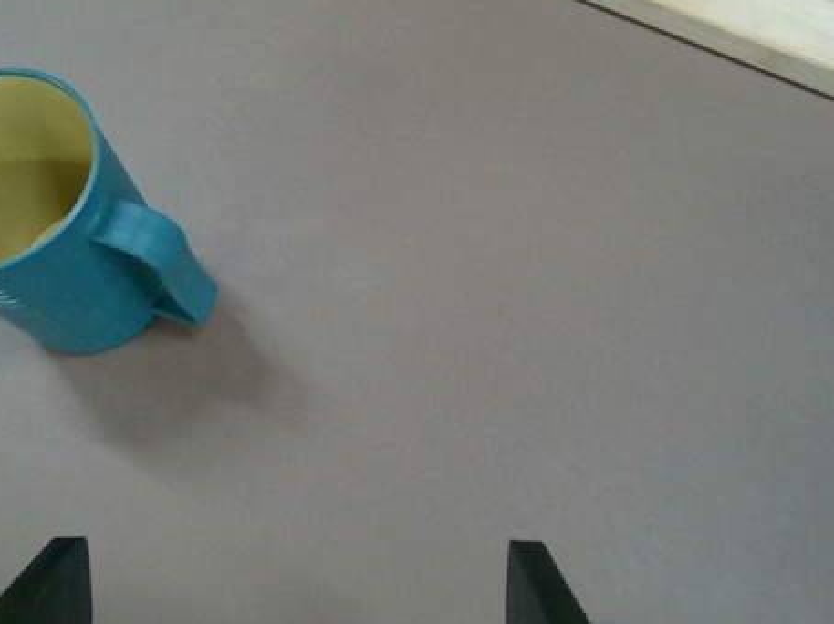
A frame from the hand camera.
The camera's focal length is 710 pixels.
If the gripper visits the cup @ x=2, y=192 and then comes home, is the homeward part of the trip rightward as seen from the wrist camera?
yes
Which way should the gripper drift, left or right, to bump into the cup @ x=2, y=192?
left
